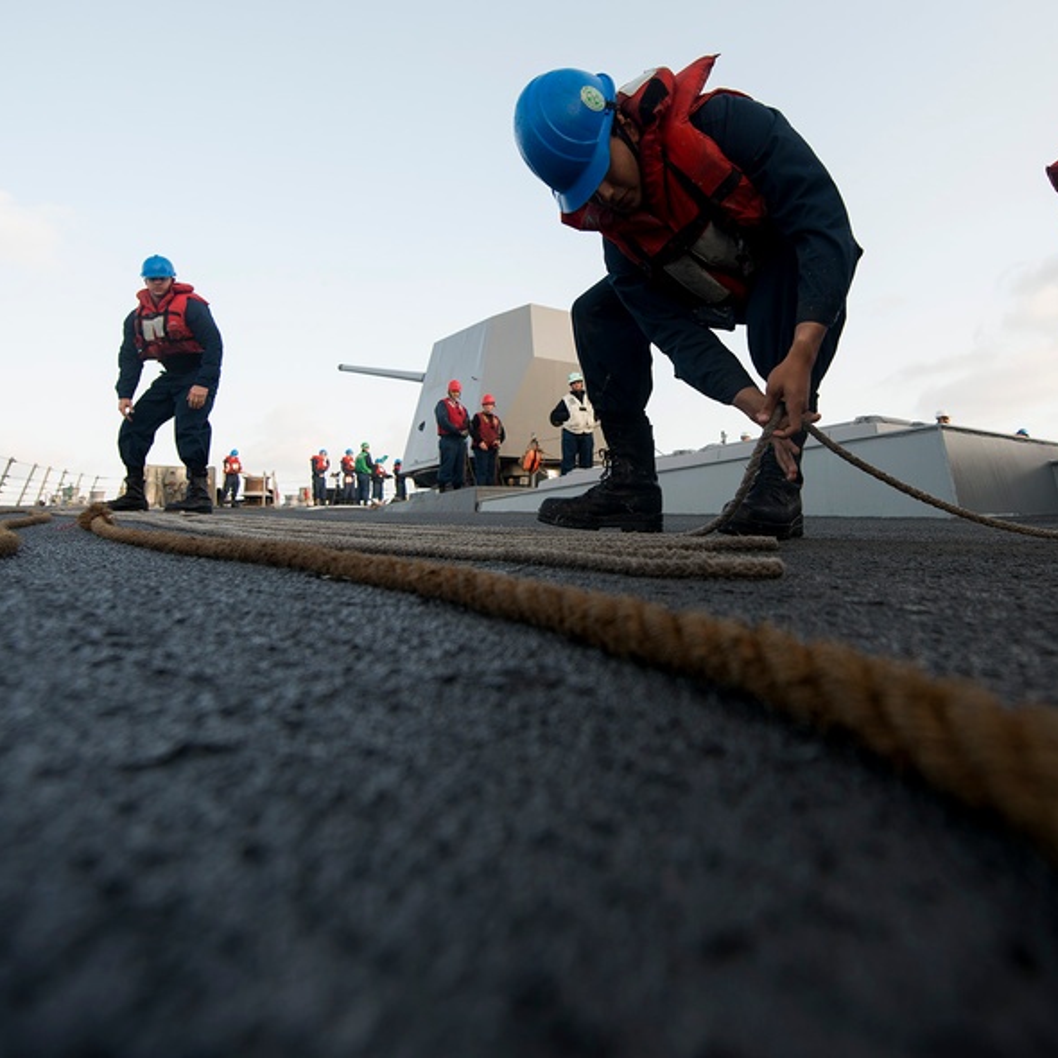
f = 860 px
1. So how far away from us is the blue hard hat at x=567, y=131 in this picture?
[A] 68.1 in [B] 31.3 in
A
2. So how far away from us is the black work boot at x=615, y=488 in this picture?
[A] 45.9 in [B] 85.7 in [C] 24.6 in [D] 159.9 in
B
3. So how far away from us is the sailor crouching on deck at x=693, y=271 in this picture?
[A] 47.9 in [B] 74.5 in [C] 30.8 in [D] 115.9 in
B
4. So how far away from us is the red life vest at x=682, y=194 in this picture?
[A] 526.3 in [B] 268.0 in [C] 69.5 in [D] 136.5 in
C
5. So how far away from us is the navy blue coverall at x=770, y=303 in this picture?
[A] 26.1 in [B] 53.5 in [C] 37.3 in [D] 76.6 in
D
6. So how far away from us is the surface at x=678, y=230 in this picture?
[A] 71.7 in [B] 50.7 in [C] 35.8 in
A
